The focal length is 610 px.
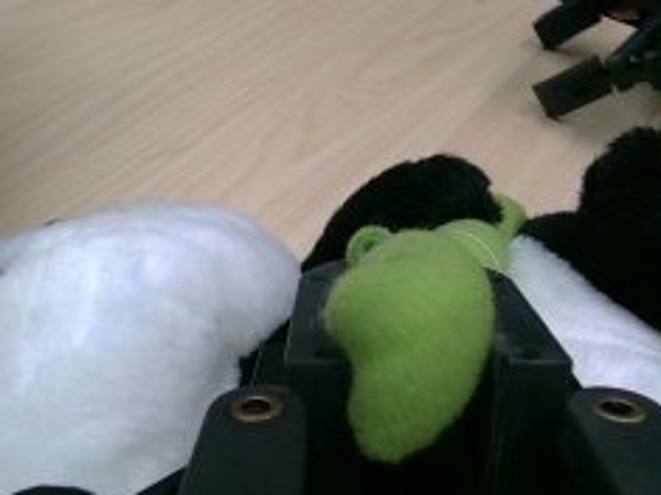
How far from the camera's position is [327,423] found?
0.255ft

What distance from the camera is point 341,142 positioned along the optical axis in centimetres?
34.2

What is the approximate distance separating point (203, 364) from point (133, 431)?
0.015 meters

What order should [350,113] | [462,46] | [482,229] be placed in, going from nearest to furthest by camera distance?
[482,229]
[350,113]
[462,46]

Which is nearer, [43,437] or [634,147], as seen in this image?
[43,437]

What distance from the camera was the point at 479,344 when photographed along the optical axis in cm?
7.8

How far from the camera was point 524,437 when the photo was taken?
7.7 cm

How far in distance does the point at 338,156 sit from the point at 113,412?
26.3 centimetres

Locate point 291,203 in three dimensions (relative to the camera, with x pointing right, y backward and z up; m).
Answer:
(-0.019, -0.303, 0.021)

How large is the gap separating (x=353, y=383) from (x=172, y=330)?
31mm

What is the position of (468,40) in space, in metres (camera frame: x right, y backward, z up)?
(0.098, -0.439, 0.146)

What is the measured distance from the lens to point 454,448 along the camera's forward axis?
3.41 inches

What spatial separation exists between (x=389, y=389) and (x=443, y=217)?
5.9 cm

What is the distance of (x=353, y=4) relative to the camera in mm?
460

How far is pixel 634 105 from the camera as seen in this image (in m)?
0.397

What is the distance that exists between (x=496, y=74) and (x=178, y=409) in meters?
0.376

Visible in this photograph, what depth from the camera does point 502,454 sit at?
0.254 ft

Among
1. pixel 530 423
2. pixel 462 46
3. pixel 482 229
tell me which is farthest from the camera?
pixel 462 46

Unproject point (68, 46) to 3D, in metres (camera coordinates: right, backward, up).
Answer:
(-0.161, -0.389, 0.124)

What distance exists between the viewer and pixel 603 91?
0.350m

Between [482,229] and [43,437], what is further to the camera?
[482,229]

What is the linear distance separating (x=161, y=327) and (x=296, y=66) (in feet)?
1.073
